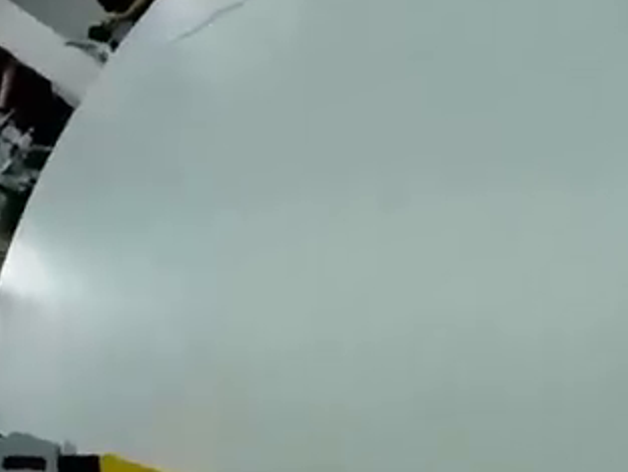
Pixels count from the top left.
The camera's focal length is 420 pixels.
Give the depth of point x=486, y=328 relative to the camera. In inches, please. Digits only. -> 5.3
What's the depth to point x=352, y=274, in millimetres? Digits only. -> 180
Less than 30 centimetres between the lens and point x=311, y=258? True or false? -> True
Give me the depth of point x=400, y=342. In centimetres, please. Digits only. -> 15.2
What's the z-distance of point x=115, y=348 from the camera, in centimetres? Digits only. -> 27.1
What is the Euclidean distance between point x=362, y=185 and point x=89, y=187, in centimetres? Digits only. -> 41.1
